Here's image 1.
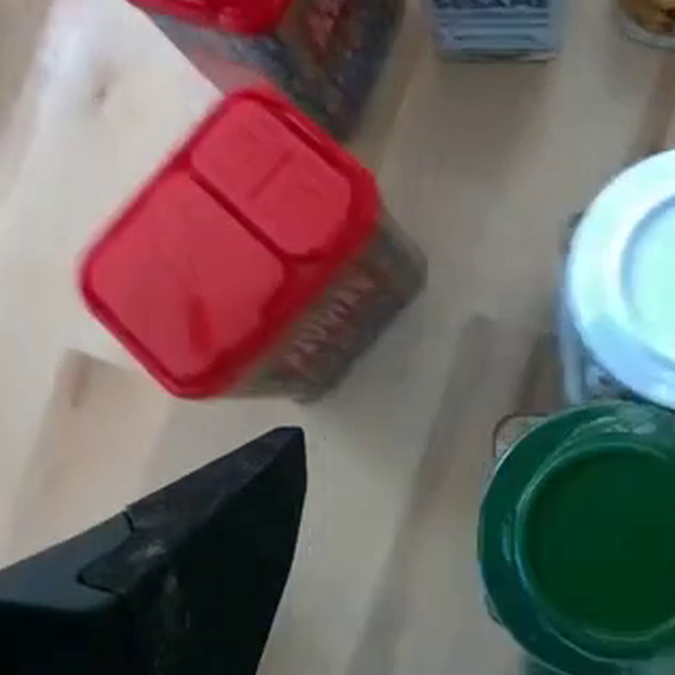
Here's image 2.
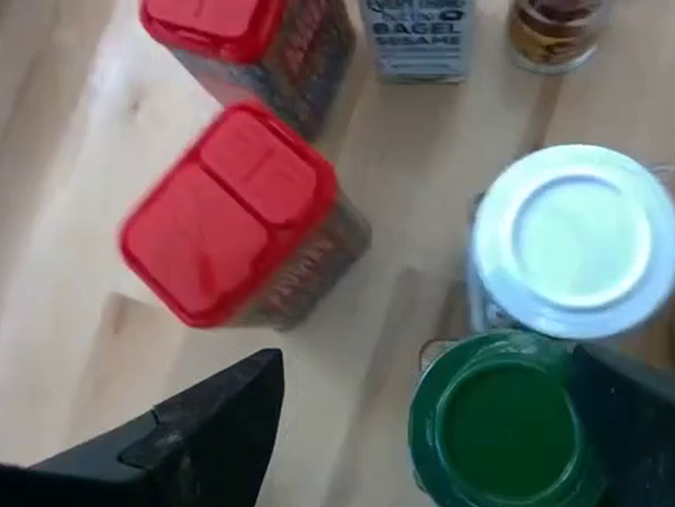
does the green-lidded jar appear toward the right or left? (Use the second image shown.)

right

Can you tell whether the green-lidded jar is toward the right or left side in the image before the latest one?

right

